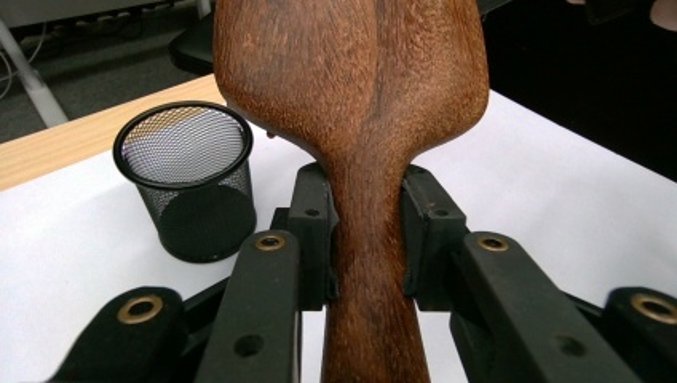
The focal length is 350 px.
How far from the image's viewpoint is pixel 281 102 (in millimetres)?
97

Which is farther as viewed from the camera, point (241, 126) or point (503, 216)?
point (503, 216)

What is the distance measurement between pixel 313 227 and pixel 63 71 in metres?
1.871

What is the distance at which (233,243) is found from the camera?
11.12 inches

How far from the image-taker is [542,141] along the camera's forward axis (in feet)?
1.449

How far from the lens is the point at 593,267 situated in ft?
1.054

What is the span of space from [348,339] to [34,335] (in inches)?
10.32

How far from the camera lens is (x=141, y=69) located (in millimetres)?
1531

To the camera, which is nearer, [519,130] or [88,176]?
[88,176]

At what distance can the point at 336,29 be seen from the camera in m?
0.096

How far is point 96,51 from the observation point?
1.584 metres

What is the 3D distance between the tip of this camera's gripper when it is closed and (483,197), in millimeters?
291

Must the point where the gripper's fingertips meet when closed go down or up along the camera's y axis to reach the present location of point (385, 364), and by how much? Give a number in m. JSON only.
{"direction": "down", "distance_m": 0.034}

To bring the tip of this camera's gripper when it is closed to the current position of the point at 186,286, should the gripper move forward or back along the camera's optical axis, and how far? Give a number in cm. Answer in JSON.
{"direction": "forward", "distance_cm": 15.4}

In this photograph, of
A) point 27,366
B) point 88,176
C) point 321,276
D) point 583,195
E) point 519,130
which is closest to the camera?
point 321,276

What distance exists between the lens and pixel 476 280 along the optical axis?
66 millimetres

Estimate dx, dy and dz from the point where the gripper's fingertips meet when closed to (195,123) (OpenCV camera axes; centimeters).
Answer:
(-12.0, -5.9, 15.4)

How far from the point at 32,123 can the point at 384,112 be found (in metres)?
1.588

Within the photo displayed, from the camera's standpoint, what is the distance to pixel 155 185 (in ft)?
0.674

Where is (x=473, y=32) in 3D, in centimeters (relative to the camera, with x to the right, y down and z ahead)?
(4.0, -4.7, 10.2)

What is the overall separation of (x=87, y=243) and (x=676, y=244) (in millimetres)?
551

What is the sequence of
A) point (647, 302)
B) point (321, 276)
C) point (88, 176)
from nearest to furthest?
point (647, 302) → point (321, 276) → point (88, 176)

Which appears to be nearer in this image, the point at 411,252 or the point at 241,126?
the point at 411,252

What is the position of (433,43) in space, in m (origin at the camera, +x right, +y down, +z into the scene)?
(0.027, -0.042, 0.098)

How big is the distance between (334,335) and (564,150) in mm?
462

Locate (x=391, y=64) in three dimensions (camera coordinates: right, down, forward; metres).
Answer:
(0.015, -0.035, 0.097)
